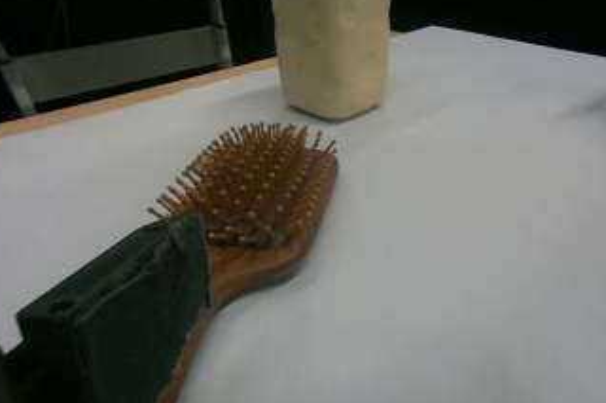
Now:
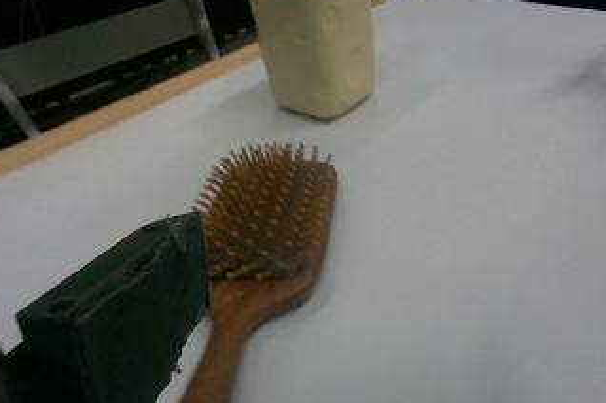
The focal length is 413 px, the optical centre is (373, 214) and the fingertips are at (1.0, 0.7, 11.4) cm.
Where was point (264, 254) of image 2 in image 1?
[250, 217]
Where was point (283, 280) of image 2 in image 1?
[267, 249]
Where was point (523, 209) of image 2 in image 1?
[529, 212]
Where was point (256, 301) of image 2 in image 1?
[236, 268]
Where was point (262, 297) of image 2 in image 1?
[243, 264]
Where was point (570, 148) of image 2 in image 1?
[580, 164]
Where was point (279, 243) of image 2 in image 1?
[269, 208]
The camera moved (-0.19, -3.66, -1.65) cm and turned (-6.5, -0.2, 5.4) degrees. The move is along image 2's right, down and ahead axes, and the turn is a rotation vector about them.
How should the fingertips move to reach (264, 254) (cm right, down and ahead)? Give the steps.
In image 1: (250, 217)
Lens distortion: small
With the camera's turn undone = (250, 217) rotated by (6.5, 0.2, -5.4) degrees = (250, 182)
Shift in y = 182 − 254 = -72 px
Pixels from centre = 182 − 214 = -32 px
Depth = (focal length × move down − pixels from centre × move ahead) / shift = (413 × (-3.66) − (-32) × (-1.65)) / (-72) = (-1511.58 − 52.8) / (-72) = -1564.38 / (-72) = 21.7 cm
Right of the camera = (x − centre x) × depth / focal length = (264 − 373) × 21.7 / 413 = -5.7 cm
Down from the camera = (y − centre y) × depth / focal length = (254 − 214) × 21.7 / 413 = 2.1 cm
From the fingertips = (right, down, depth) − fingertips = (-5.7, 2.1, 21.7) − (1.0, 0.7, 11.4) = (-6.7, 1.4, 10.3) cm
Between the fingers? no
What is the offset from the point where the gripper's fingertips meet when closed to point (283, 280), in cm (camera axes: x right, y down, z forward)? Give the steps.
In image 1: (267, 249)
Lens distortion: small
With the camera's turn undone = (267, 249) rotated by (6.5, 0.2, -5.4) degrees = (271, 212)
Shift in y = 212 − 280 = -68 px
Pixels from centre = 212 − 214 = -2 px
Depth = (focal length × move down − pixels from centre × move ahead) / shift = (413 × (-3.66) − (-2) × (-1.65)) / (-68) = (-1511.58 − 3.3) / (-68) = -1514.88 / (-68) = 22.3 cm
Right of the camera = (x − centre x) × depth / focal length = (283 − 373) × 22.3 / 413 = -4.9 cm
Down from the camera = (y − centre y) × depth / focal length = (280 − 214) × 22.3 / 413 = 3.6 cm
From the fingertips = (right, down, depth) − fingertips = (-4.9, 3.6, 22.3) − (1.0, 0.7, 11.4) = (-5.9, 2.9, 10.9) cm
Between the fingers? no
